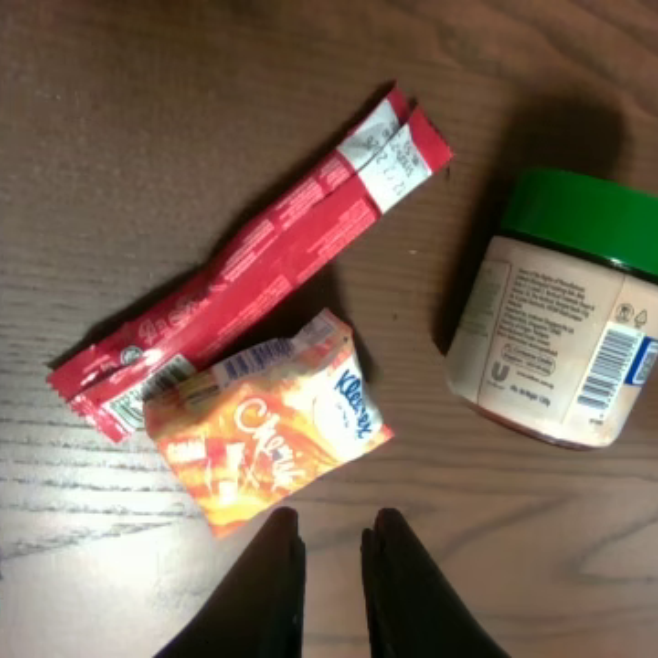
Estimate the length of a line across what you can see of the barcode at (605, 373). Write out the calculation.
True size ≈ 2.7 cm
Opposite edges: (590, 407), (627, 329)
Size in pixels = √((627 - 590)² + (407 - 329)²) = 86 px
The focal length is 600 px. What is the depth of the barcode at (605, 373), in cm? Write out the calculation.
Depth = focal length × true size / size in pixels = 600 × 2.7 / 86 = 18.8 cm
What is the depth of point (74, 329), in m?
0.20
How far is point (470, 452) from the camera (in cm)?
27.0
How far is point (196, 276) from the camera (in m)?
0.20
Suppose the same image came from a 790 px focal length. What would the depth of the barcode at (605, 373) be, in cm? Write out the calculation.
Depth = focal length × true size / size in pixels = 790 × 2.7 / 86 = 24.8 cm
